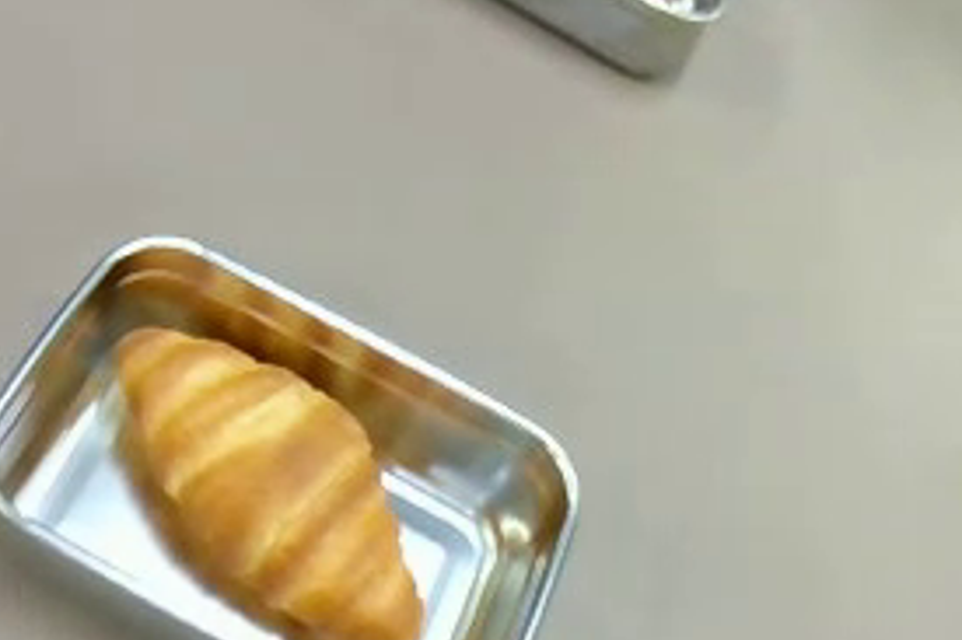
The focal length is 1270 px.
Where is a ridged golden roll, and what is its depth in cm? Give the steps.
Location: (267, 487)
Opposite edges: (115, 391), (418, 592)
Apparent size = sqrt((418 - 115)^2 + (592 - 391)^2) = 364 px
True size ≈ 12.7 cm
Distance = focal length * true size / apparent size = 1270 * 12.7 / 364 = 44.3 cm
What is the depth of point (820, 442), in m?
0.559
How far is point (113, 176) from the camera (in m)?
0.511
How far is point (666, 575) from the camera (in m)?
0.497
